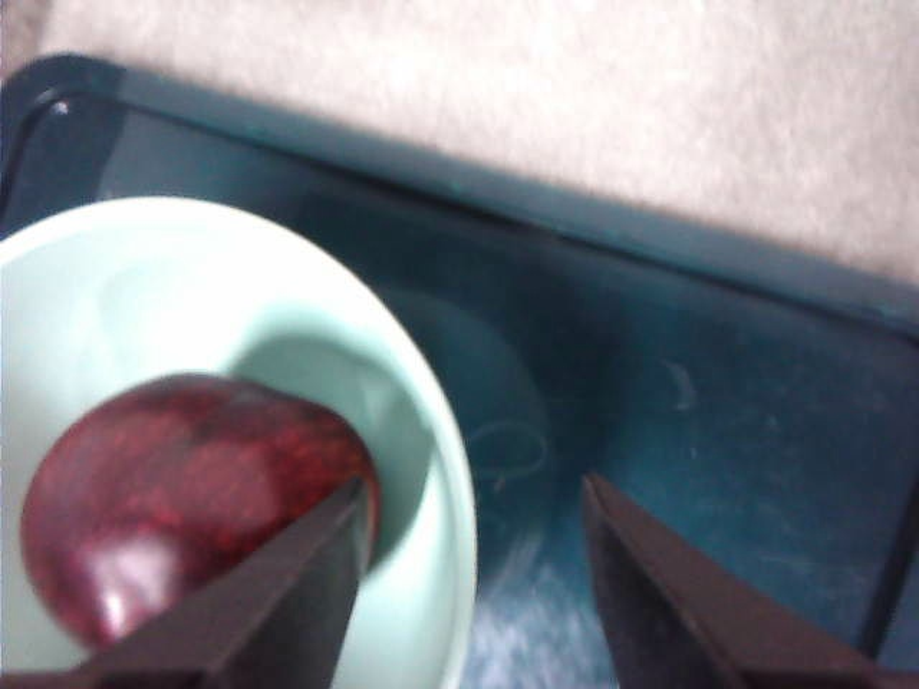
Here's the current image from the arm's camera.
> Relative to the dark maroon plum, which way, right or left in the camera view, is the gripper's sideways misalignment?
right
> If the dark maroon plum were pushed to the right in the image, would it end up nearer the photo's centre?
yes
